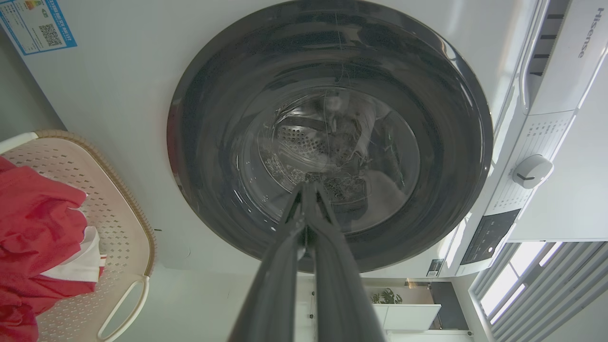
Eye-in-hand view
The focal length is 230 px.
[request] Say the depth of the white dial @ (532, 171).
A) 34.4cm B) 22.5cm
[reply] A
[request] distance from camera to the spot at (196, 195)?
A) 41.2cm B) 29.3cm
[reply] A
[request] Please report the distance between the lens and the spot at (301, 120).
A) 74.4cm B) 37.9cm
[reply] B
